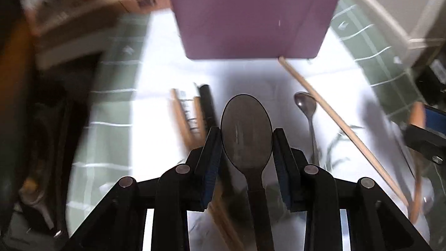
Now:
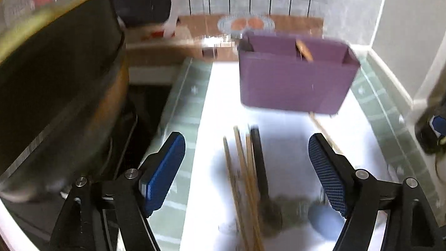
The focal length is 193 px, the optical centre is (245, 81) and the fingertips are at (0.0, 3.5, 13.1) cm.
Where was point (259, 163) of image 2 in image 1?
[214, 137]
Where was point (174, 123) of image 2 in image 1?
[104, 98]
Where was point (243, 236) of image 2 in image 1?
[212, 247]
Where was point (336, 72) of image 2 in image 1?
out of view
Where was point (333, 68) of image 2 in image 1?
out of view
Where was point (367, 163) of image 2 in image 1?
[361, 120]
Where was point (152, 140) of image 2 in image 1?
[83, 126]
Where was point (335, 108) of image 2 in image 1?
[313, 49]
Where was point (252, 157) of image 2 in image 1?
[203, 130]
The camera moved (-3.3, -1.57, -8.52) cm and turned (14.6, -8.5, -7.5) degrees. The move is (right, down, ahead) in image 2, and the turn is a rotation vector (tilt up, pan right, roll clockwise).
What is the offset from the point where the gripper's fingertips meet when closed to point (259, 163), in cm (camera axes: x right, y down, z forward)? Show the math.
Same point in image 1: (214, 137)
Lens distortion: too large to triangulate
Depth by eye ≈ 24.9 cm
Right of the camera ≈ 1.9 cm
Down from the camera ≈ 11.3 cm
Offset = (right, down, depth) - fingertips = (1.9, 11.3, 24.9) - (0.0, 3.5, 13.1) = (1.9, 7.8, 11.8) cm
Would the fingertips close on that exact spot? no
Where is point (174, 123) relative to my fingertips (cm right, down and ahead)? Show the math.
Same point in image 1: (104, 98)
Lens distortion: too large to triangulate
Depth by eye ≈ 28.7 cm
Right of the camera ≈ -11.3 cm
Down from the camera ≈ 6.6 cm
Offset = (right, down, depth) - fingertips = (-11.3, 6.6, 28.7) - (0.0, 3.5, 13.1) = (-11.3, 3.1, 15.6) cm
Would the fingertips close on that exact spot? no
